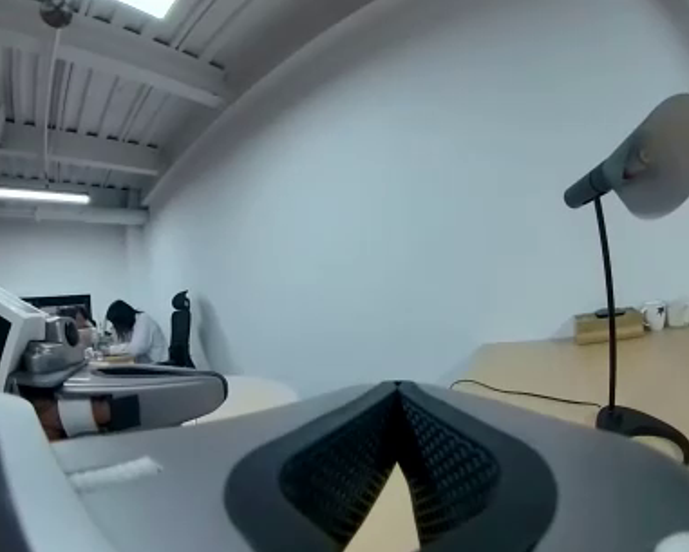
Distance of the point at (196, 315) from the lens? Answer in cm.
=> 256.9
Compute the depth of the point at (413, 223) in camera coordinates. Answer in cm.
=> 115.2
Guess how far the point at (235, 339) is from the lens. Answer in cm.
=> 215.1
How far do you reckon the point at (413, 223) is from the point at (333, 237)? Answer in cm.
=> 45.8
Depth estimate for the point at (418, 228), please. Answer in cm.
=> 114.0
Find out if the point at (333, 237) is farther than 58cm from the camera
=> yes
